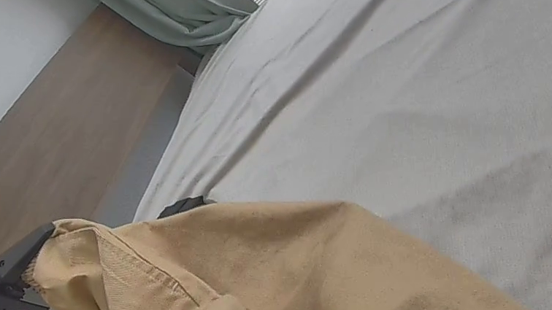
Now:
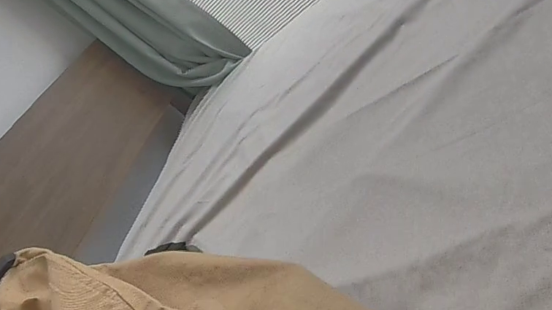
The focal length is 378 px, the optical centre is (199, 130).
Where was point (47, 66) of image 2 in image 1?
[53, 33]
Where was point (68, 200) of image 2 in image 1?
[82, 166]
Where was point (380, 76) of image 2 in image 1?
[395, 15]
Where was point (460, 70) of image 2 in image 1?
[478, 2]
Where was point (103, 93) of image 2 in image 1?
[110, 57]
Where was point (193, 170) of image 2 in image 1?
[206, 126]
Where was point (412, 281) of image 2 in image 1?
[443, 214]
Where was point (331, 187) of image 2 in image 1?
[351, 128]
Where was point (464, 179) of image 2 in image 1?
[491, 108]
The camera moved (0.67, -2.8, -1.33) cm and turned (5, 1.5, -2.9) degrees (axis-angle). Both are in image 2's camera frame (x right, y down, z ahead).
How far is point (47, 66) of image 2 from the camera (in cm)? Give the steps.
Same point in image 1: (53, 33)
Lens distortion: too large to triangulate
Depth by eye ≈ 133.4 cm
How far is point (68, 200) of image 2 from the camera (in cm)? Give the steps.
Same point in image 1: (82, 166)
Lens distortion: too large to triangulate
Depth by eye ≈ 111.5 cm
